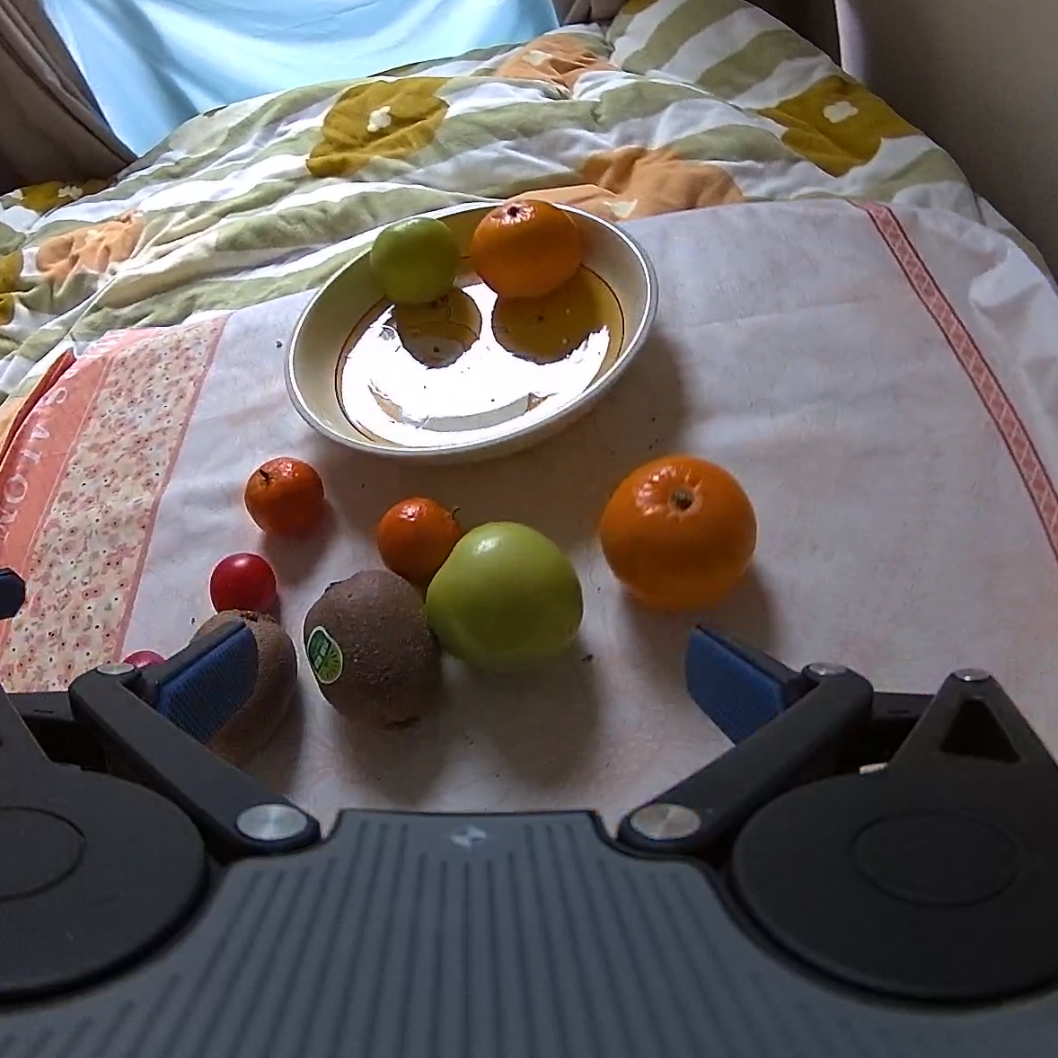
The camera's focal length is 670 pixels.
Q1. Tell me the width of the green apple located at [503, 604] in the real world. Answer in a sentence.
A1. To grasp the green apple located at [503, 604], the gripper must open about 5.4 centimetres.

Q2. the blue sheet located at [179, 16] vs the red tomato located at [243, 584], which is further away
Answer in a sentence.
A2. Seen from the camera, of the blue sheet and the red tomato located at [243, 584] the further one is the blue sheet.

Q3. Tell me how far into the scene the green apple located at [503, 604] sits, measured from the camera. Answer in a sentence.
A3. The camera depth at the green apple located at [503, 604] is 23.0 centimetres.

